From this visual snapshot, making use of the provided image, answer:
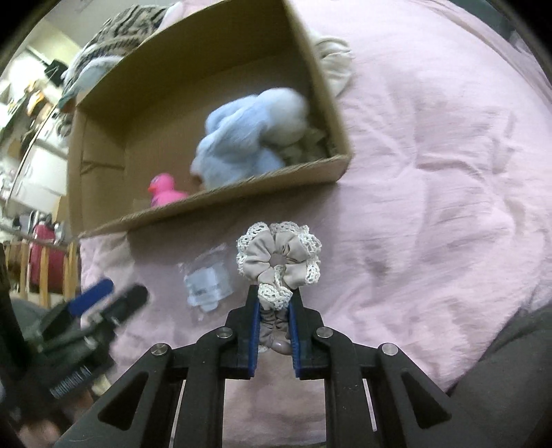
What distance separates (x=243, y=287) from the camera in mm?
172

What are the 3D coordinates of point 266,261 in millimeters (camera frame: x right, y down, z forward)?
(-4, 12, 114)

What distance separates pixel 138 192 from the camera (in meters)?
0.238

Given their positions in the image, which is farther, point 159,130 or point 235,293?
point 159,130

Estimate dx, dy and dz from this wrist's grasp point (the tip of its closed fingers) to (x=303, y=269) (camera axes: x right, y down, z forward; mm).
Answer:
(14, -21, -22)

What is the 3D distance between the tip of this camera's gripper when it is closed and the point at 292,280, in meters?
0.027

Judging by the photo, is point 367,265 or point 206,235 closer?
point 367,265

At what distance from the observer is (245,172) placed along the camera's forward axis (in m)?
0.129

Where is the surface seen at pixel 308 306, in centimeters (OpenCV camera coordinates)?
(2.5, 5.0, 15.0)

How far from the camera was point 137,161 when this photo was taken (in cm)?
23.6

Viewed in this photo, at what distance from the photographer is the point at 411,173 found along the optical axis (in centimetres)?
15.5

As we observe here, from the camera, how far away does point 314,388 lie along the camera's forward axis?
5.22 inches

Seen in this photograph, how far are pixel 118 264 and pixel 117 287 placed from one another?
3.1 centimetres

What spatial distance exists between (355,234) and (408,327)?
0.081m

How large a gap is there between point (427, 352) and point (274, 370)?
0.120 meters

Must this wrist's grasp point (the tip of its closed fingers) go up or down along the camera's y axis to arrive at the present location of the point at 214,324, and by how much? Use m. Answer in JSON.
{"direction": "down", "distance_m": 0.039}

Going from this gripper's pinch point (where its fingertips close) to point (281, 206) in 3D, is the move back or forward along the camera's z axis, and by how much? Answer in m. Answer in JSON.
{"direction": "forward", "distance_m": 0.052}

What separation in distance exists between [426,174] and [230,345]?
201mm

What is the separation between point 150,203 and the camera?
8.75 inches

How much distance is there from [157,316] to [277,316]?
15.9 centimetres

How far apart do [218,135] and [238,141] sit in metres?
0.012

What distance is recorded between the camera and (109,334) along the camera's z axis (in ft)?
0.282

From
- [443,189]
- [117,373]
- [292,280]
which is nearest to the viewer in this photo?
[292,280]

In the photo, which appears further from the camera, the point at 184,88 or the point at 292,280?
the point at 184,88

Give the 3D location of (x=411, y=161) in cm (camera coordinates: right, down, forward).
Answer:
(13.3, -7.6, 16.5)

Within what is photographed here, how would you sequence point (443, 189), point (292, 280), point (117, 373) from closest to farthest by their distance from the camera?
point (292, 280) → point (443, 189) → point (117, 373)

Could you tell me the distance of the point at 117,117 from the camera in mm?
211
